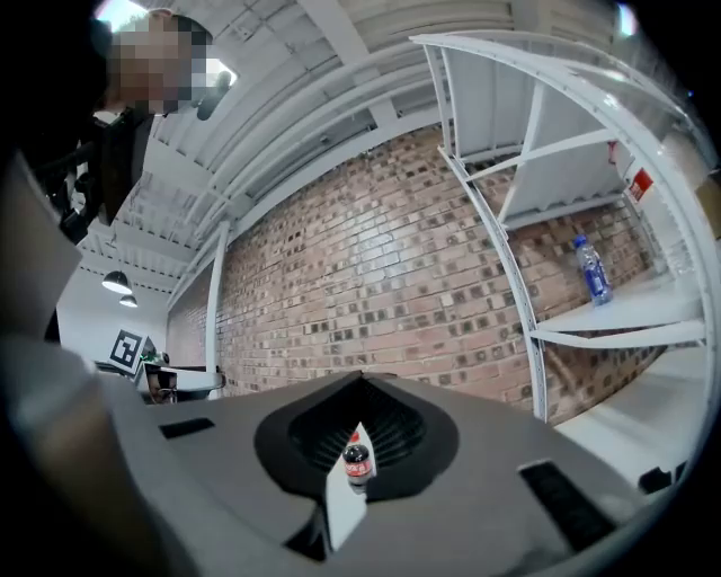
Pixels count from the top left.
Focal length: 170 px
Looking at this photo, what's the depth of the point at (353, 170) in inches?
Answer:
41.8
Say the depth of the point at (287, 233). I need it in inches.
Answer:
47.0
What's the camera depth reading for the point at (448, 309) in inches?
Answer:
24.7
